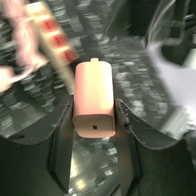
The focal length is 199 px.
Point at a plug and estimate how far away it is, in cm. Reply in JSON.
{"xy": [94, 97], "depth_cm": 12.8}
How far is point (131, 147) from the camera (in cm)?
7.8
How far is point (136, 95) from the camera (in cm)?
68.1
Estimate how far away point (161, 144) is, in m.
0.063
